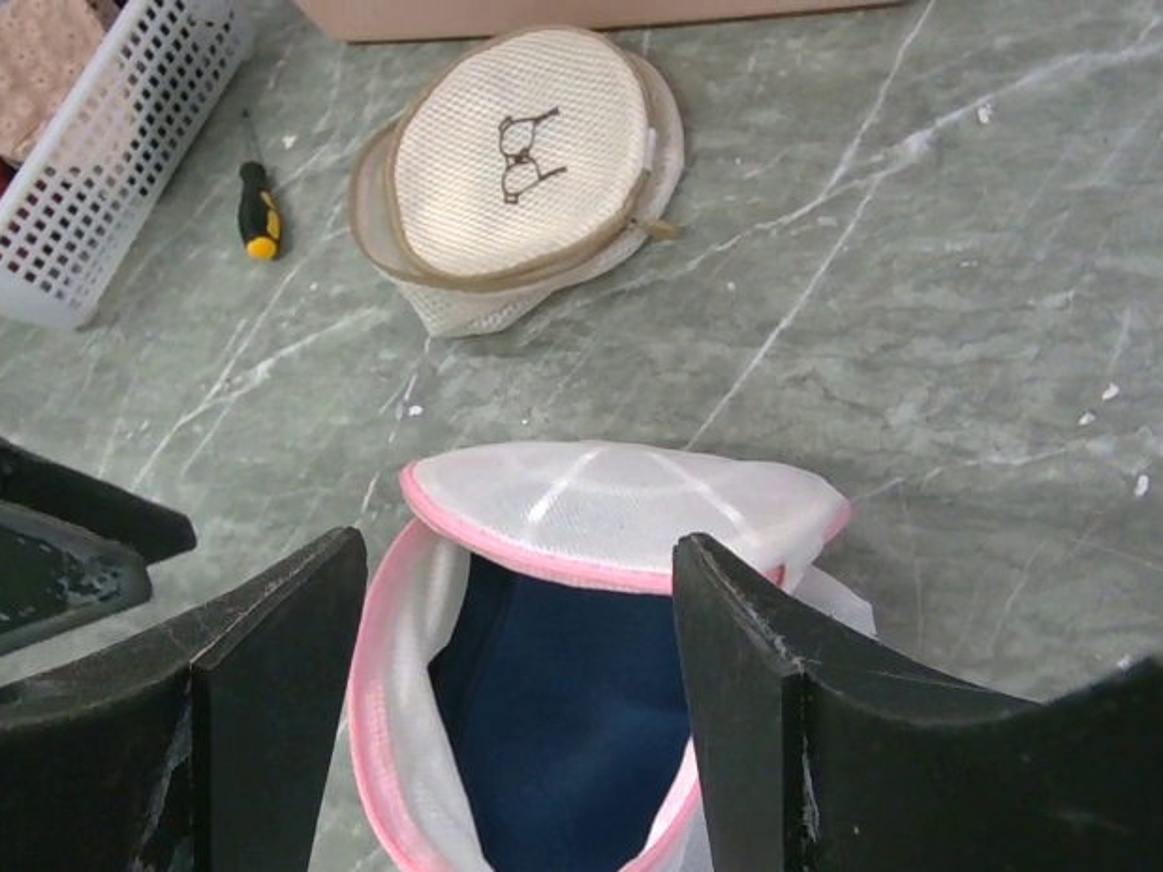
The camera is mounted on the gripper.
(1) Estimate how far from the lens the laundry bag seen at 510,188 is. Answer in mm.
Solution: 444 mm
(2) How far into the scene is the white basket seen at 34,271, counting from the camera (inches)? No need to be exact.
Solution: 21 in
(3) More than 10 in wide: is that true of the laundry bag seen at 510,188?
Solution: no
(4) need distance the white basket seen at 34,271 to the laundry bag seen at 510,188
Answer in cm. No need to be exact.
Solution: 33 cm
